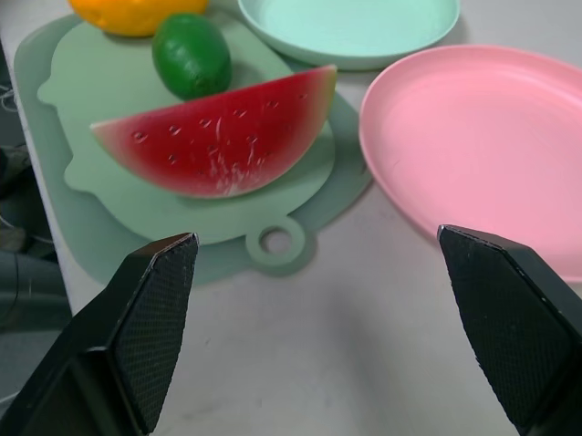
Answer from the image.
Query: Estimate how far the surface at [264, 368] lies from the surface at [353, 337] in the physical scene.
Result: The distance is about 5 cm.
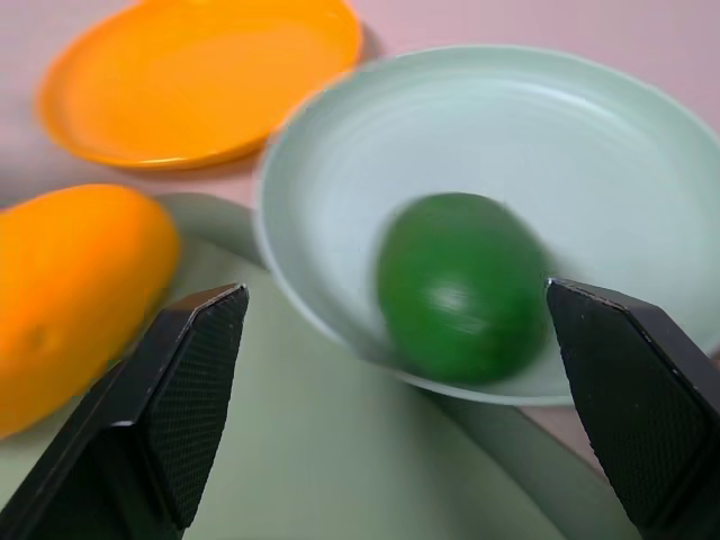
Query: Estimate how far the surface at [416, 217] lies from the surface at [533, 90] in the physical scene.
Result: The distance is about 13 cm.
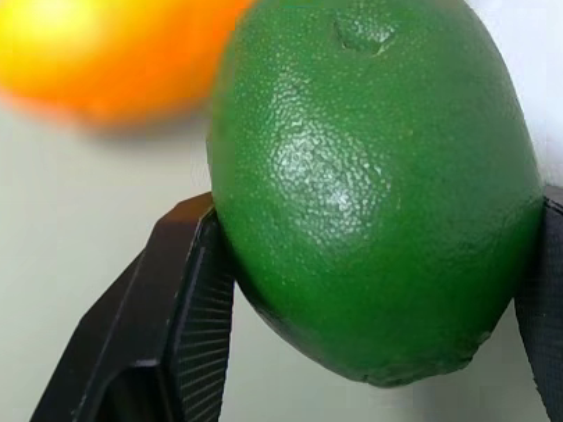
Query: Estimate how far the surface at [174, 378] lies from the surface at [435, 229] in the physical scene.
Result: The distance is about 4 cm.
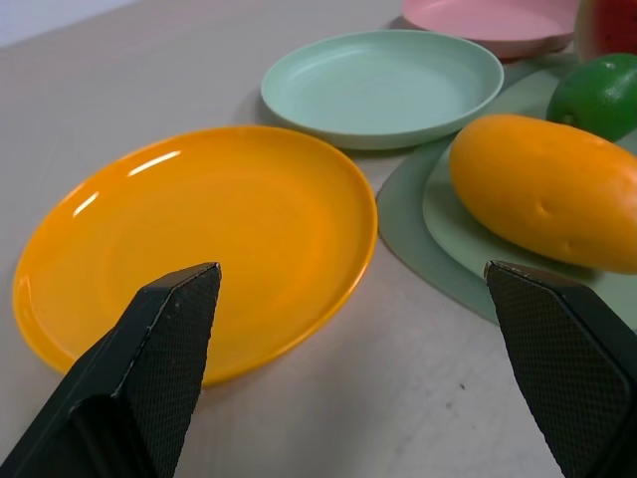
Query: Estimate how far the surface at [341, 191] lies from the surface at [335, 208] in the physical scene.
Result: The distance is about 1 cm.
